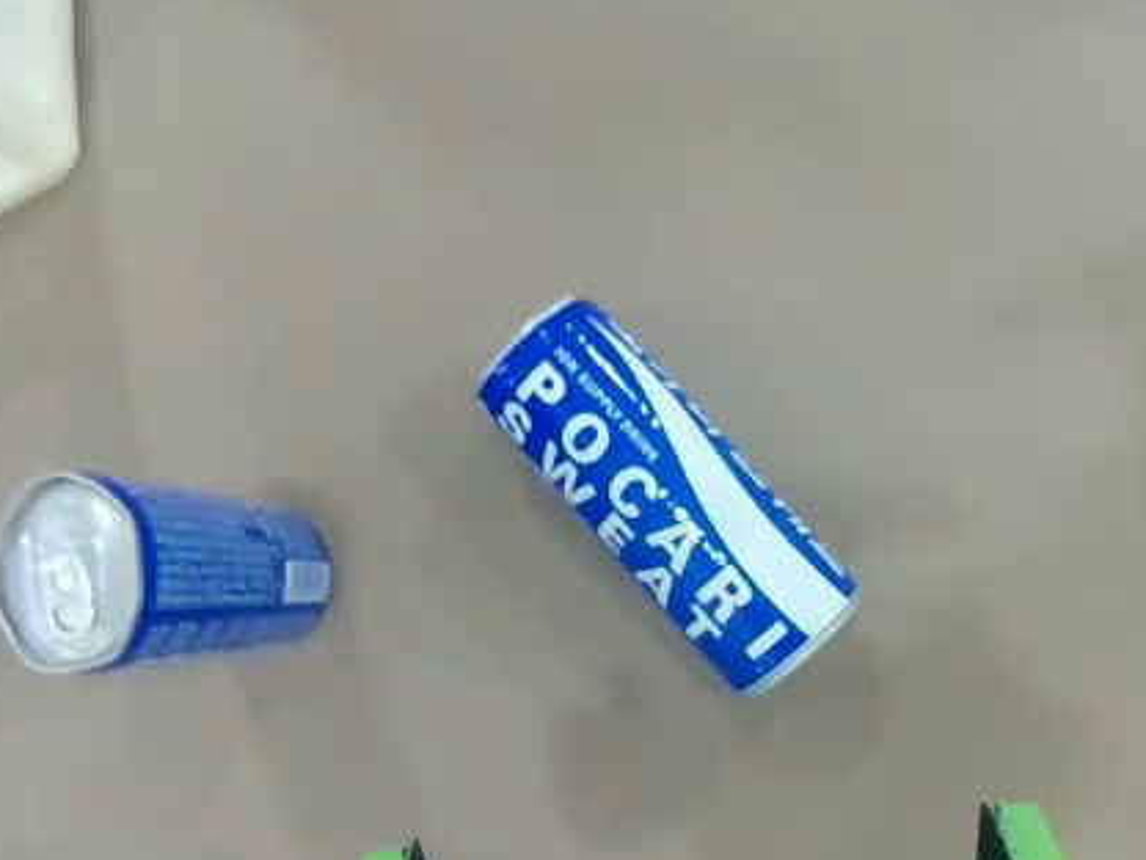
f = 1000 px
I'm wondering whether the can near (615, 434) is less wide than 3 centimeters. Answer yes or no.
No

